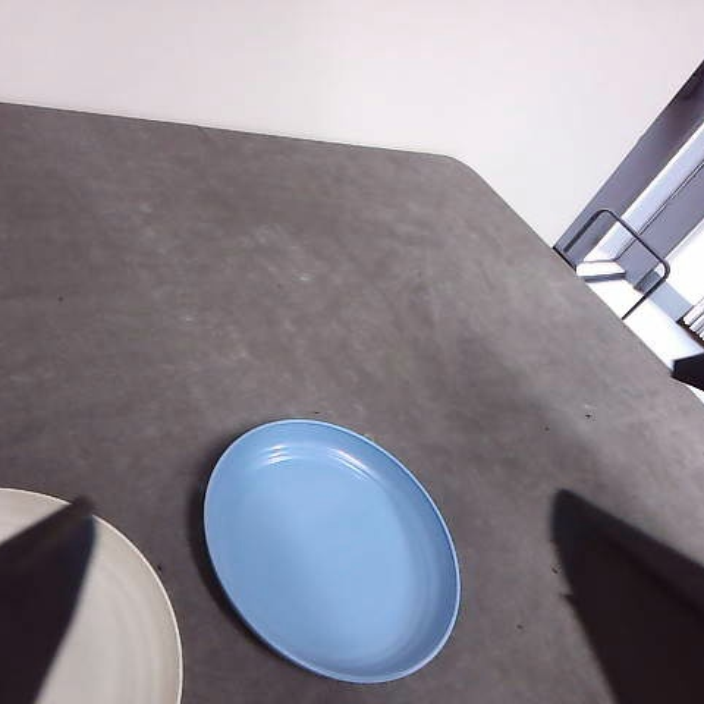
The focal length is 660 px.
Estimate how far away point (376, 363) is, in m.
0.68
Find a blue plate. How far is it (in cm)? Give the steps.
Location: (332, 549)
Opposite edges: (228, 448), (435, 656)
Apparent span = sqrt((435 - 228)**2 + (656 - 448)**2) = 293 px
Physical span ~ 19.7 cm
Depth = focal length * physical span / apparent span = 660 * 19.7 / 293 = 44.4 cm
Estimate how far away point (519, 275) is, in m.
0.98
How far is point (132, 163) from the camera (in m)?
0.72
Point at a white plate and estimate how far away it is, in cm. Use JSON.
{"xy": [125, 621], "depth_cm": 38.5}
